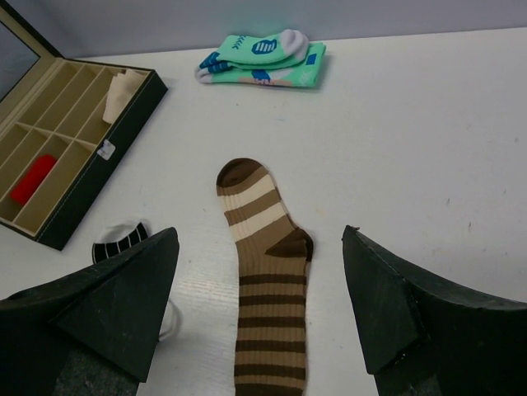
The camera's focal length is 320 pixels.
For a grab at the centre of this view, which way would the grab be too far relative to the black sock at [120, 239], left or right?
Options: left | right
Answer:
right
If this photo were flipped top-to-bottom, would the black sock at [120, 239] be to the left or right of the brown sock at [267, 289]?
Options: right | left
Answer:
left
